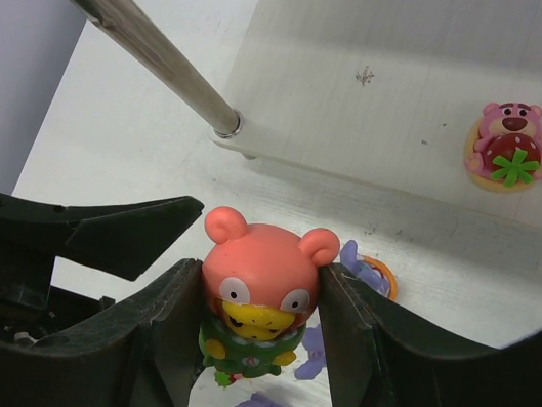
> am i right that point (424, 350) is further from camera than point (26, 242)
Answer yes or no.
no
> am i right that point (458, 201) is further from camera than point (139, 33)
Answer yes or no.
yes
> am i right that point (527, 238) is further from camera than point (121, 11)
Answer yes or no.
yes
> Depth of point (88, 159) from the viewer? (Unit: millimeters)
approx. 522 millimeters
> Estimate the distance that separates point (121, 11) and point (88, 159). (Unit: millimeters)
approx. 334 millimeters
